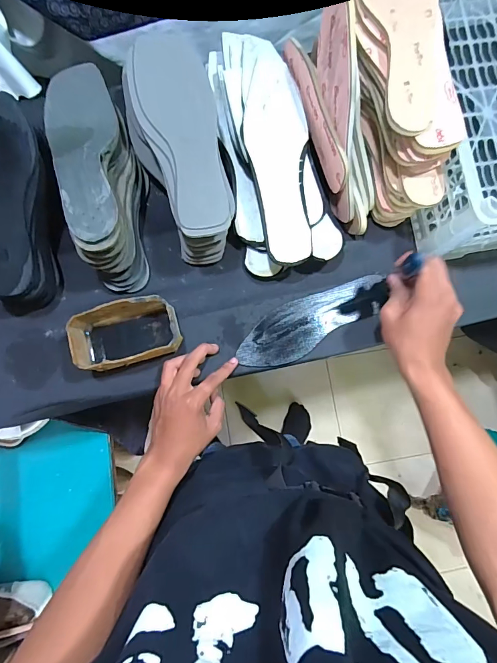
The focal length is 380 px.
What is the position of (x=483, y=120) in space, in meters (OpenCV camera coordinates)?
(0.361, -0.325, 0.578)

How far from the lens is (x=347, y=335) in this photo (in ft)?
1.76

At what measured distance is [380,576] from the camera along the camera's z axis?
283mm

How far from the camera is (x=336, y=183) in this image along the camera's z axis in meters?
0.49

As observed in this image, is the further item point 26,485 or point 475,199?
point 26,485

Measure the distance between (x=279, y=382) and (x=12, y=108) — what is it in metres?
1.08

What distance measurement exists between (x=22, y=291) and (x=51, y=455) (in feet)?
1.43

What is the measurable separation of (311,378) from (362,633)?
1.14 metres

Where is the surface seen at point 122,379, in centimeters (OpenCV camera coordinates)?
(-17.3, 6.6, 51.8)

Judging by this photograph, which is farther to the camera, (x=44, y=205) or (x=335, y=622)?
(x=44, y=205)

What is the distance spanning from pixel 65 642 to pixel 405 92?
621 millimetres

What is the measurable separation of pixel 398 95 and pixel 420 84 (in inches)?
1.15

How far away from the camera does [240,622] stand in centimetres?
25.1

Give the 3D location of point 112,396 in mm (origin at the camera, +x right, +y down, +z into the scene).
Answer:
(-190, 91, 526)

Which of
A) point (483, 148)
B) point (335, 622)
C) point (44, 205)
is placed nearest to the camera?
point (335, 622)

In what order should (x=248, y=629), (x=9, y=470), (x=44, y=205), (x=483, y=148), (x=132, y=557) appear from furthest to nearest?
(x=9, y=470), (x=483, y=148), (x=44, y=205), (x=132, y=557), (x=248, y=629)

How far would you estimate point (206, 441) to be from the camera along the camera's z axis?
19.09 inches

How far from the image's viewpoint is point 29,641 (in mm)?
319

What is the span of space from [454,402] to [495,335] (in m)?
0.91

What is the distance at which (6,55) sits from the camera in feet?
1.90

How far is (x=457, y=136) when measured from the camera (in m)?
0.41

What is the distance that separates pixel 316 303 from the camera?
0.54 metres

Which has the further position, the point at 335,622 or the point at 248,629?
the point at 248,629
